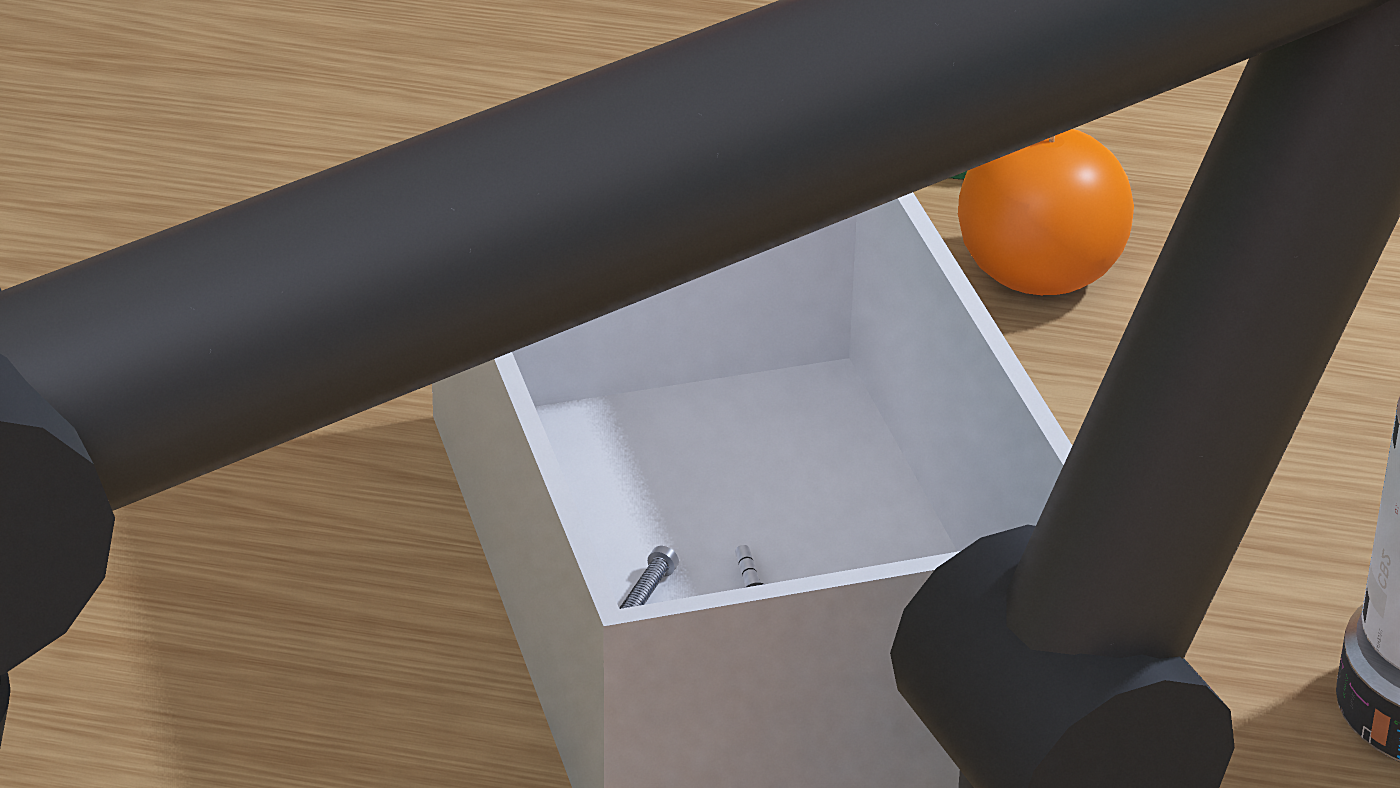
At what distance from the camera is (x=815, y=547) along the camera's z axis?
1.406 metres

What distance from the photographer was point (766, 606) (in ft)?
3.922

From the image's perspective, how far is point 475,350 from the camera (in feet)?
2.875

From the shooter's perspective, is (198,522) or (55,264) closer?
(198,522)

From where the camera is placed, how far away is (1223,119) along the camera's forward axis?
102.7 centimetres

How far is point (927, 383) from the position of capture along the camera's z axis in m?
1.410

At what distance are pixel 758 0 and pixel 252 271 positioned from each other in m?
0.977

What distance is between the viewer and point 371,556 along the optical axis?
4.597 ft

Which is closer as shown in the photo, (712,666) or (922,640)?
(922,640)

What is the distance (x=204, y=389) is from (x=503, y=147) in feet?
0.334

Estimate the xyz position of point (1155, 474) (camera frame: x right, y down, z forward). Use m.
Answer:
(0.143, 0.025, 1.047)

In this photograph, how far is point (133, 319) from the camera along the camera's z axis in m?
0.837

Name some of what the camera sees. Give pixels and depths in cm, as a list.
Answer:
- bolt [652,575]: 137.4 cm

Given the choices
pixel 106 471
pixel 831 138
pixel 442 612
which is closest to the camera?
pixel 106 471

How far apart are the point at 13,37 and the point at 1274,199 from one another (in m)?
0.925

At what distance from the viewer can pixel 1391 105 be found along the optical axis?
3.245 ft

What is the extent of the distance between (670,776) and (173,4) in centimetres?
70.7

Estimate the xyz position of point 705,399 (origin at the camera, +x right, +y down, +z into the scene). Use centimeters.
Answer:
(0.2, 0.2, 149.1)
